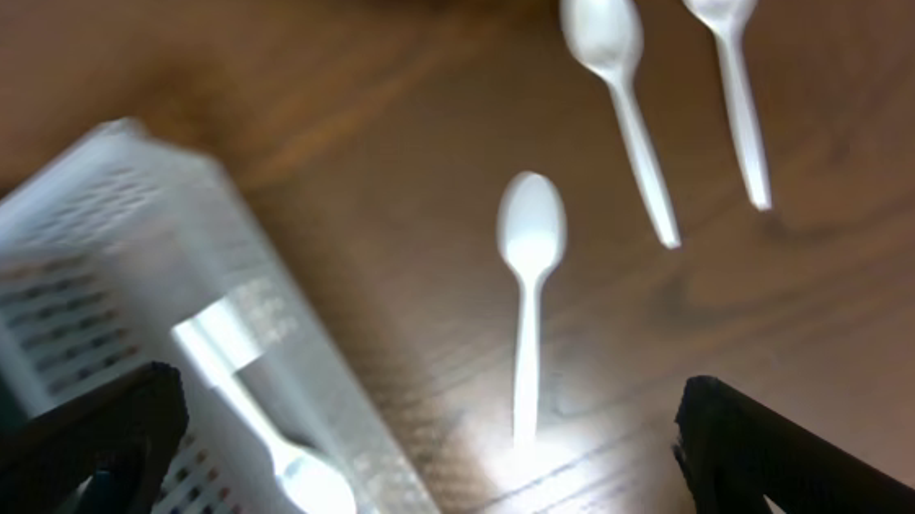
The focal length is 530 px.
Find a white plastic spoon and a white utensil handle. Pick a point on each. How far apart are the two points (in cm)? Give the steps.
White plastic spoon: pixel (532, 217), depth ≈ 31.9 cm
White utensil handle: pixel (731, 56), depth ≈ 30.1 cm
Gap across the image ≈ 14.5 cm
Depth gap = 31.9 − 30.1 = 1.8 cm
Straight-line distance = √(gap across the image² + depth gap²) = √(14.5² + 1.8²) = 14.6 cm
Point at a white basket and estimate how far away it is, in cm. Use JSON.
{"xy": [123, 242], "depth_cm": 34.3}
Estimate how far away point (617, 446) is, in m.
0.322
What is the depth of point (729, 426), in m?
0.081
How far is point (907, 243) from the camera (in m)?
0.298
